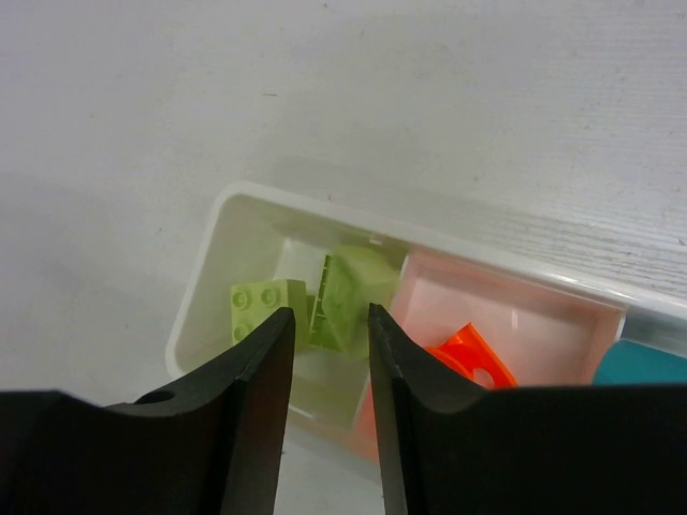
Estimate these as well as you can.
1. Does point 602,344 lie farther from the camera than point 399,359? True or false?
true
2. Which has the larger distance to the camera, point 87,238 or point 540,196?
point 87,238
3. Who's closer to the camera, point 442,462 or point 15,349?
point 442,462
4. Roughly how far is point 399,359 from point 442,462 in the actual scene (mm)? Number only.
44
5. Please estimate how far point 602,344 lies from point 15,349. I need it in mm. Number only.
377
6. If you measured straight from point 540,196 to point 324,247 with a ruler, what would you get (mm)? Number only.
115
